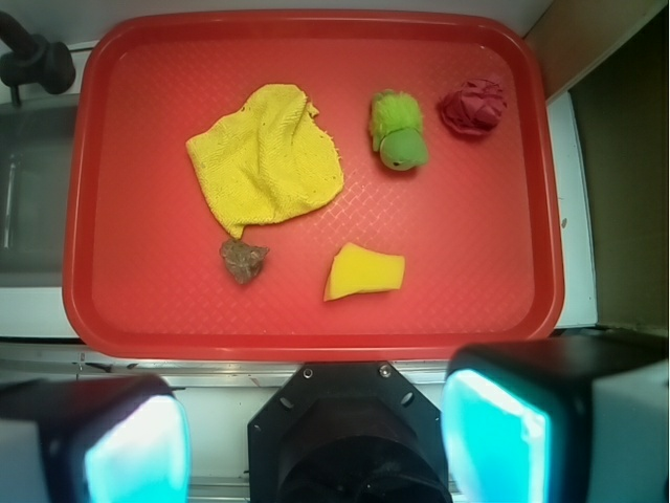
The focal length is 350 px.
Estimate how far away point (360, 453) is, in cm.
19.2
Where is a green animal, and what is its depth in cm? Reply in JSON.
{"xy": [396, 121], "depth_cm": 27.1}
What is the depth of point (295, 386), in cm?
25.8
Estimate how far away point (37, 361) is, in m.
0.28
